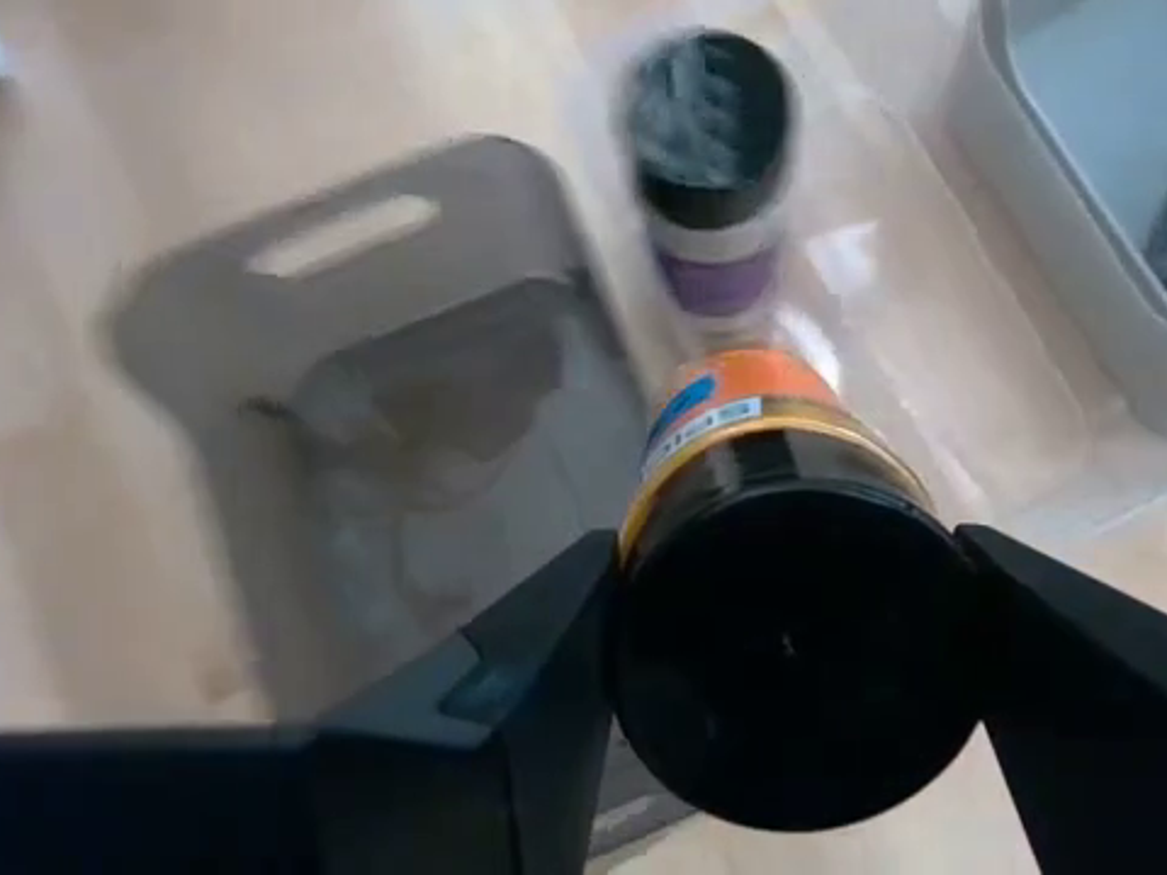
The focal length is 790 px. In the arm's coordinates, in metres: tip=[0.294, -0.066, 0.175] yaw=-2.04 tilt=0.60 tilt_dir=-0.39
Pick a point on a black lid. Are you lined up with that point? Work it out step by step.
Black lid: at (708, 113)
Going straight down, the gripper lands at: (776, 575)
Error right in the picture ≈ -0.012 m
Error up in the picture ≈ 0.115 m
Picture right, in the arm's axes = (cos(yaw), sin(yaw)) = (cos(-2.04), sin(-2.04)) = (-0.452, -0.892)
Picture up, in the arm's axes = (-sin(yaw), cos(yaw)) = (0.892, -0.452)
Move = error right * picture right + error up * picture up = -0.012 * (-0.452, -0.892) + 0.115 * (0.892, -0.452) = (0.108, -0.041) m
Target = tip + move = (0.294, -0.066) + (0.108, -0.041) = (0.402, -0.107) m
Distance to move = sqrt(0.108^2 + (-0.041)^2) = 0.116 m
Lined up (within 0.02 m)? 0.116 >= 0.02, so no
